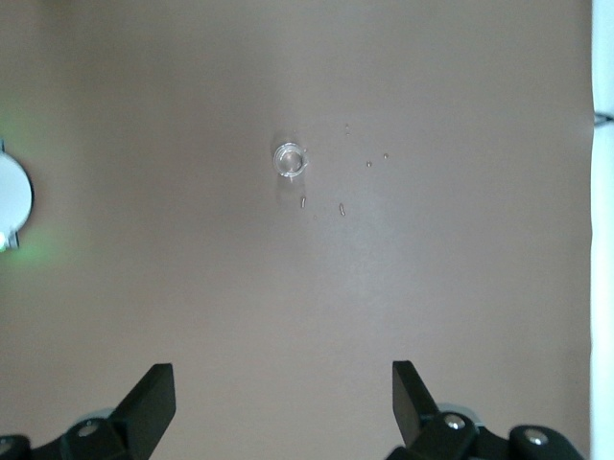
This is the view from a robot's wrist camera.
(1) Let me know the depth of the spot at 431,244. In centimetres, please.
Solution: About 64.5 cm.
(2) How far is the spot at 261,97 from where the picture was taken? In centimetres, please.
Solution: About 62.2 cm.
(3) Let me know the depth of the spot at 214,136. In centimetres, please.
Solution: About 63.0 cm.
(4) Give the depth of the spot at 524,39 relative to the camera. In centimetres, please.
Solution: About 60.2 cm.
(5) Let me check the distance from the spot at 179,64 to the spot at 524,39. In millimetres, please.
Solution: About 571 mm.
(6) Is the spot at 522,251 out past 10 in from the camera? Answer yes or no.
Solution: Yes.
